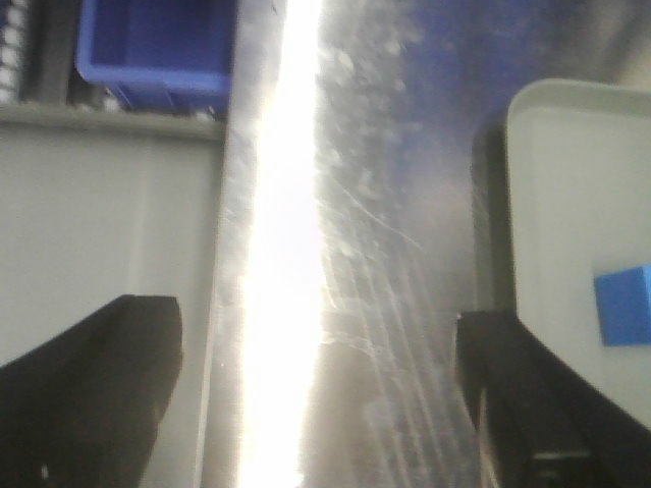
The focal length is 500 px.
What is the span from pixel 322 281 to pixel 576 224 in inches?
5.63

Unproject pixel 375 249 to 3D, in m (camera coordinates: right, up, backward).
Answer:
(0.026, -0.003, -0.259)

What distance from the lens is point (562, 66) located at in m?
0.305

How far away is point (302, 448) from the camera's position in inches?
9.16

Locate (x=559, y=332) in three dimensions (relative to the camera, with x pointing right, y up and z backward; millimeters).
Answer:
(119, -45, -259)

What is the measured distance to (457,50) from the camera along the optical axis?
0.968 feet

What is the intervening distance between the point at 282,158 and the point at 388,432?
0.477 feet

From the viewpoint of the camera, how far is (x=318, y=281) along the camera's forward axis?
0.250 meters

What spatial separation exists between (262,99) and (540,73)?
0.170 meters

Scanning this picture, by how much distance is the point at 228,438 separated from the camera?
0.749 feet

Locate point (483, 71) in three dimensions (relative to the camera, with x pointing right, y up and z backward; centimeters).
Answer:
(9.4, 10.3, -29.4)

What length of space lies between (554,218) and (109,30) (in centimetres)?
72.5

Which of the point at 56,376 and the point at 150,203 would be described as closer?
the point at 56,376

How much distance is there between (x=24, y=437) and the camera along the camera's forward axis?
6.8 centimetres

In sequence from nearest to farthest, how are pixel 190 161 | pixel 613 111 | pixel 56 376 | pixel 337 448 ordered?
pixel 56 376 → pixel 337 448 → pixel 613 111 → pixel 190 161

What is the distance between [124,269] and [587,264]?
86.6 centimetres

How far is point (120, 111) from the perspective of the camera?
0.894 metres

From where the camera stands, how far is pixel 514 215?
0.843 feet

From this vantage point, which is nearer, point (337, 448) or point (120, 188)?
point (337, 448)

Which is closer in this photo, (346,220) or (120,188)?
(346,220)

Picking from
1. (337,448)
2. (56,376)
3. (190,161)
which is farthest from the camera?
(190,161)

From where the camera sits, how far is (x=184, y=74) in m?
0.699

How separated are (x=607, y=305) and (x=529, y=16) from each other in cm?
18.2
